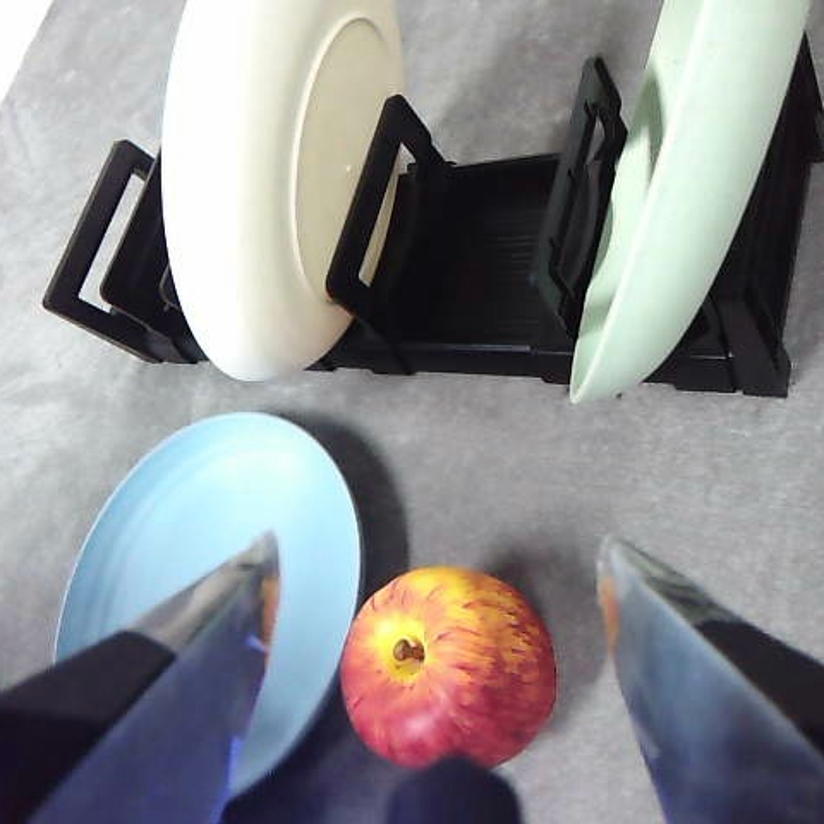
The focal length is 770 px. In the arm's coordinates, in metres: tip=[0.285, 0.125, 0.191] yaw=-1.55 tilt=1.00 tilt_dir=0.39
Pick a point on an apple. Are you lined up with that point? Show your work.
Apple: pixel (450, 656)
Where the gripper would land if it went straight down: (687, 716)
Gap right in the image ≈ -0.059 m
Gap up in the image ≈ 0.013 m
Image right, in the arm's axes = (cos(yaw), sin(yaw)) = (cos(-1.55), sin(-1.55)) = (0.021, -1.000)
Image up, in the arm's axes = (-sin(yaw), cos(yaw)) = (1.000, 0.021)
Move = gap right × image right + gap up × image up = -0.059 × (0.021, -1.000) + 0.013 × (1.000, 0.021) = (0.012, 0.059) m
Target = tip + move = (0.285, 0.125) + (0.012, 0.059) = (0.297, 0.184) m
Length of the move = √(0.012² + 0.059²) = 0.060 m
Lined up (within 0.02 m)? 0.060 ≥ 0.02, so no
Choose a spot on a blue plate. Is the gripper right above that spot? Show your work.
Blue plate: pixel (236, 476)
Where the gripper would land if it went straight down: (687, 716)
Gap right in the image ≈ -0.225 m
Gap up in the image ≈ 0.140 m
Image right, in the arm's axes = (cos(yaw), sin(yaw)) = (cos(-1.55), sin(-1.55)) = (0.021, -1.000)
Image up, in the arm's axes = (-sin(yaw), cos(yaw)) = (1.000, 0.021)
Move = gap right × image right + gap up × image up = -0.225 × (0.021, -1.000) + 0.140 × (1.000, 0.021) = (0.135, 0.228) m
Target = tip + move = (0.285, 0.125) + (0.135, 0.228) = (0.420, 0.353) m
Length of the move = √(0.135² + 0.228²) = 0.265 m
Lined up (within 0.02 m)? 0.265 ≥ 0.02, so no
